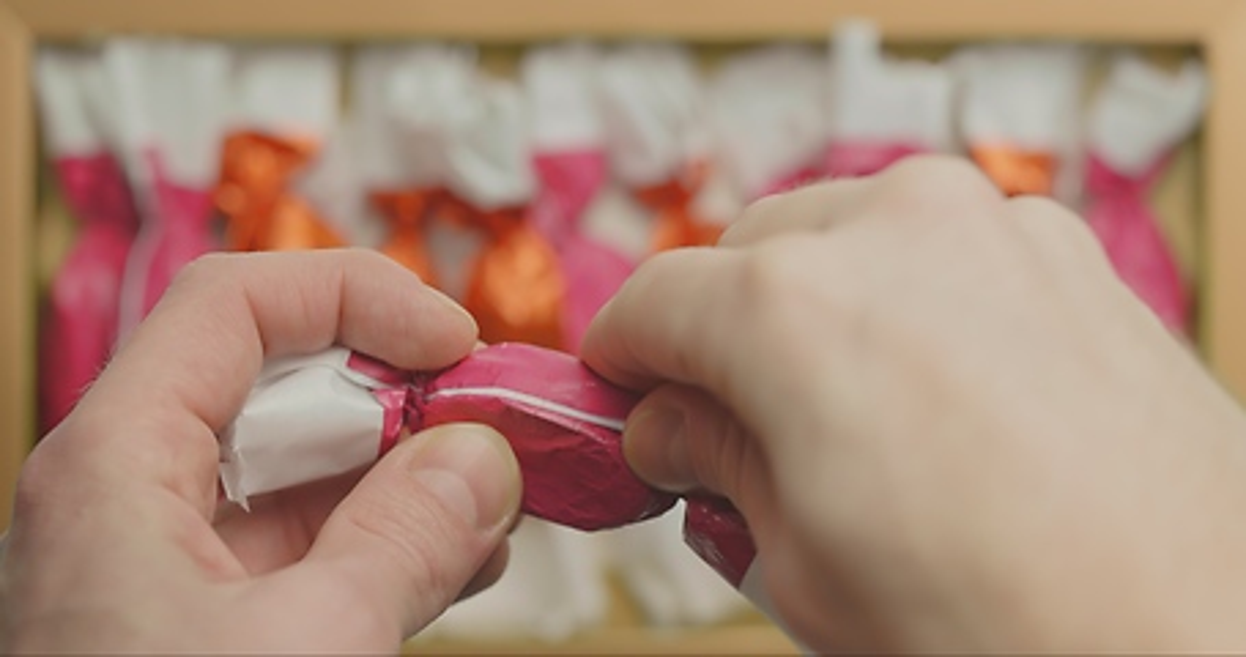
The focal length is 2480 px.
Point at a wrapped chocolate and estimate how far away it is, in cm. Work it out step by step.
Position in the image: (494, 395)
Edge pixels: (253, 390), (740, 516)
Size in the image = sqrt((740 - 253)^2 + (516 - 390)^2) = 503 px
True size: about 8.0 cm
Depth = focal length * true size / size in the image = 2480 * 8.0 / 503 = 39.4 cm
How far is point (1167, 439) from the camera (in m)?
0.317
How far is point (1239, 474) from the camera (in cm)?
32.4
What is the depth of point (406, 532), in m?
0.369
